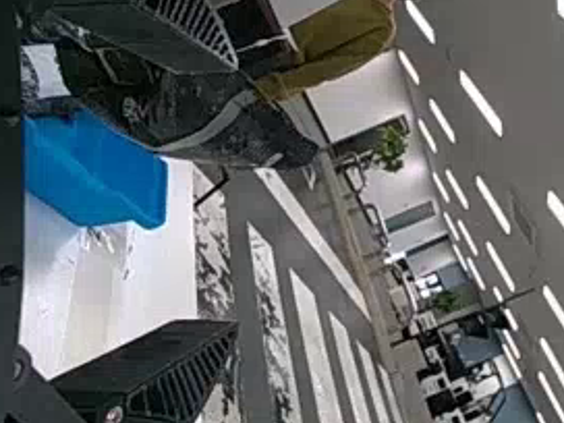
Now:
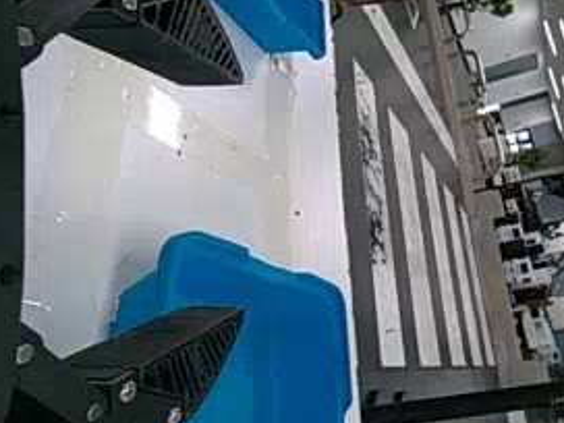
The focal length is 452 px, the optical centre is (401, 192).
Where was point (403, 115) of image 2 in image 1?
[307, 275]
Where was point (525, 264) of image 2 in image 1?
[456, 417]
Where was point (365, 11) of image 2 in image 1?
[259, 175]
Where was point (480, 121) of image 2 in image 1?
[387, 271]
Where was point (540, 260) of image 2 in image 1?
[470, 409]
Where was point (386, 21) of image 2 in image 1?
[282, 184]
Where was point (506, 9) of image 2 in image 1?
[397, 164]
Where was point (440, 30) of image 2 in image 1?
[338, 187]
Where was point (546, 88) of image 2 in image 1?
[445, 231]
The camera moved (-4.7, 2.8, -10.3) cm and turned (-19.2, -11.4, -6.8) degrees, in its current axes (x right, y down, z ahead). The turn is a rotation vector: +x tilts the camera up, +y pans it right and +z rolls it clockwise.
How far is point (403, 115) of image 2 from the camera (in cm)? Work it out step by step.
In image 1: (307, 275)
Lens distortion: small
Without the rotation = (307, 275) rotated by (19.2, 11.4, 6.8) degrees = (399, 116)
Disparity in x = 399 - 403 = -4 px, too small to triangulate
Depth by eye ~ 460.2 cm
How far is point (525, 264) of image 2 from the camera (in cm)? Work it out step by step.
In image 1: (456, 417)
Lens distortion: small
Without the rotation = (456, 417) rotated by (19.2, 11.4, 6.8) degrees = (523, 264)
Disparity in x = 523 - 525 = -2 px, too small to triangulate
Depth by eye ~ 962.7 cm
